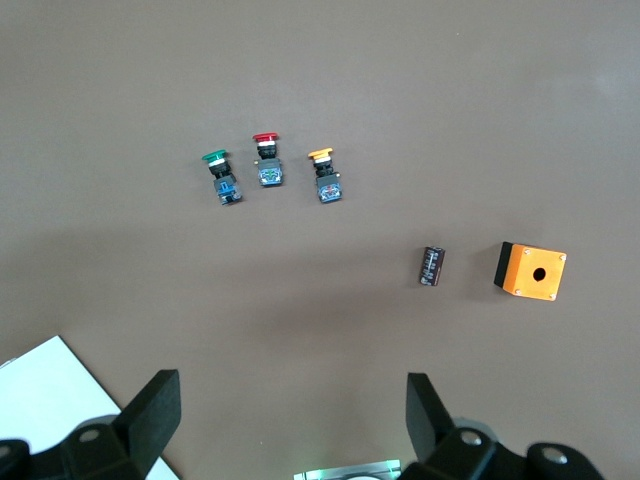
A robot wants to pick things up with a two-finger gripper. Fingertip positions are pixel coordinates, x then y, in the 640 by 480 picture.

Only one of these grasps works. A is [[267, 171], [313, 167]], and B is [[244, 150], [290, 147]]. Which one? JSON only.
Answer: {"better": "B", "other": "finger_hits_object"}

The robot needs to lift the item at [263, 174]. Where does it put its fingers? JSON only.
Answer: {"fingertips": [[252, 162], [285, 157]]}

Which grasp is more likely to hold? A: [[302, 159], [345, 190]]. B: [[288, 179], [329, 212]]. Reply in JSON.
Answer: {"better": "A", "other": "slips"}

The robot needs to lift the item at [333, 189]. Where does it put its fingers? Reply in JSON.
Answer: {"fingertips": [[308, 179], [343, 171]]}

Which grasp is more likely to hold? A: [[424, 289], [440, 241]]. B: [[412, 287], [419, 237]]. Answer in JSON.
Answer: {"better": "A", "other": "slips"}

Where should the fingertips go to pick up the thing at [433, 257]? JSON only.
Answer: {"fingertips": [[423, 288], [433, 239]]}

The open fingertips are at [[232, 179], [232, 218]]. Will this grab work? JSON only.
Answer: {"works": false, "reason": "finger_hits_object"}

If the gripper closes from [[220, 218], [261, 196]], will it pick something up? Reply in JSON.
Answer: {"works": false, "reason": "misses"}

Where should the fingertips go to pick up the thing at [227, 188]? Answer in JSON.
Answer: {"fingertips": [[209, 182], [240, 172]]}

